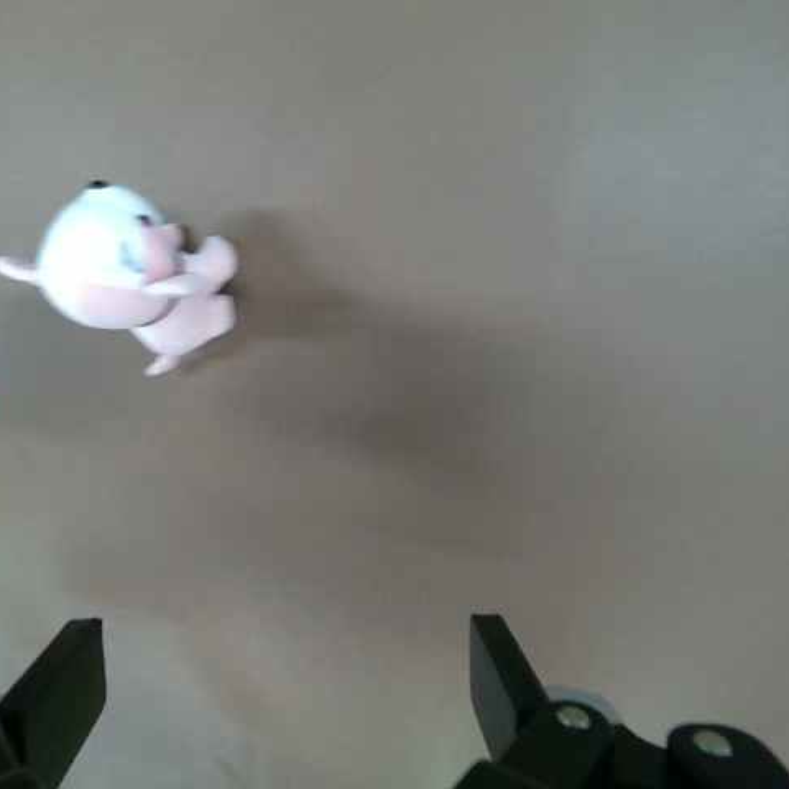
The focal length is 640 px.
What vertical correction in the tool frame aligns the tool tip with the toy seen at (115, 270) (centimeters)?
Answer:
up by 11.7 centimeters
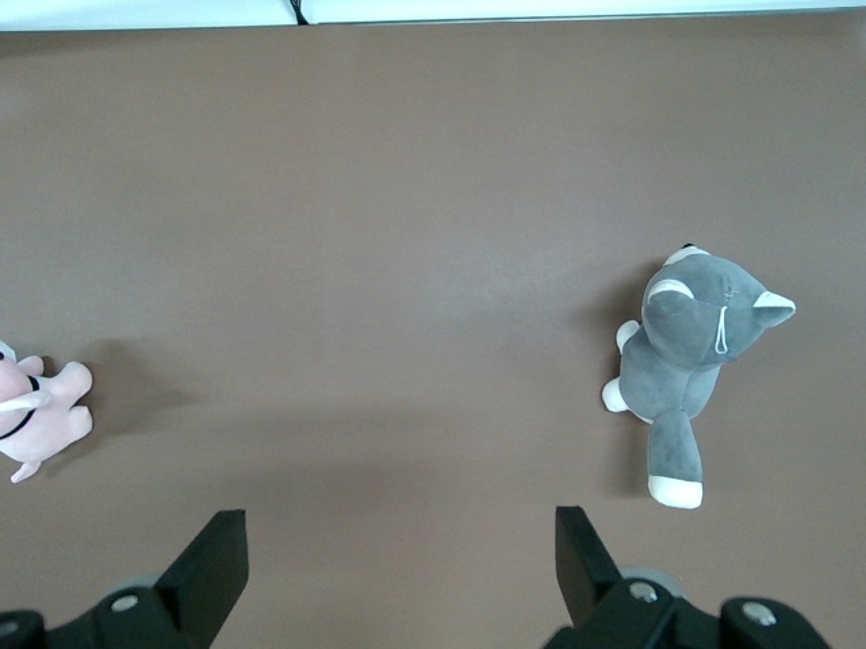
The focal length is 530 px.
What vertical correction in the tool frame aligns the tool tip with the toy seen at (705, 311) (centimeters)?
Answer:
up by 3.5 centimeters
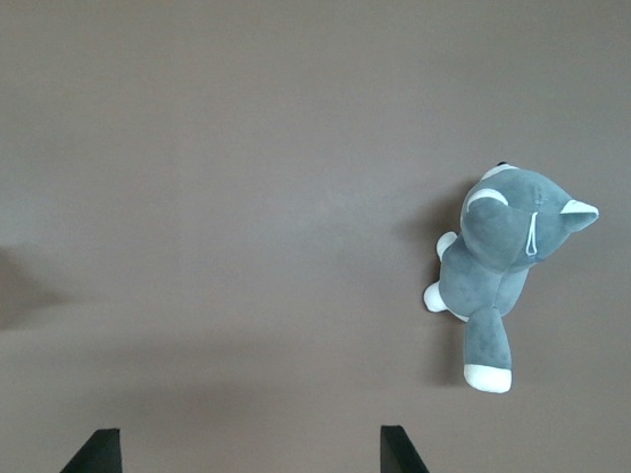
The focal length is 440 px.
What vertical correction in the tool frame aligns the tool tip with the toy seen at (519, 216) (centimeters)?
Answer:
up by 8.6 centimeters
